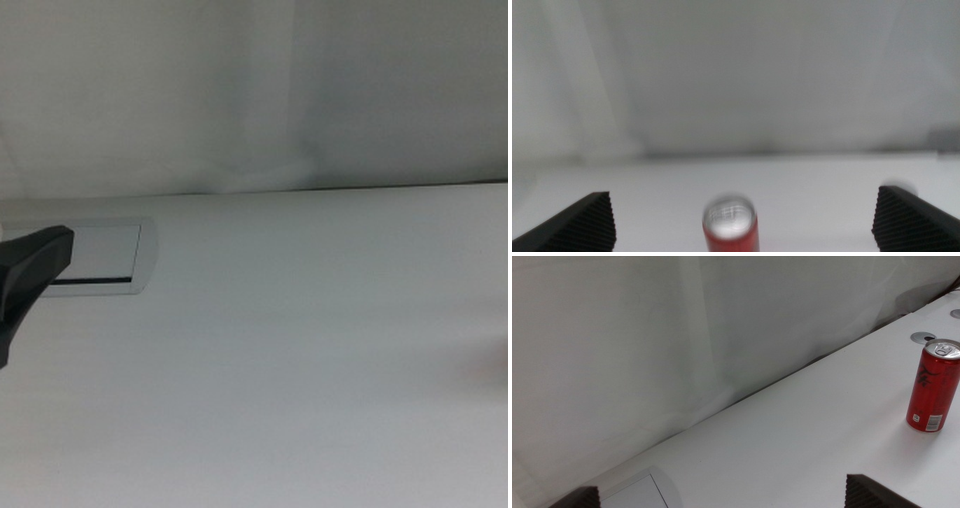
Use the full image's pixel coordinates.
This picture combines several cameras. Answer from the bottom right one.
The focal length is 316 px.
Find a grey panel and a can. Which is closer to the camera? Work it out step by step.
Grey panel: pixel (638, 493), depth ≈ 48.7 cm
Can: pixel (934, 385), depth ≈ 42.9 cm
Depths: 42.9 < 48.7
Closer: can
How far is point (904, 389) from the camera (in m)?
0.53
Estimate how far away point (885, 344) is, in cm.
62.2
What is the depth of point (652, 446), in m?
0.53
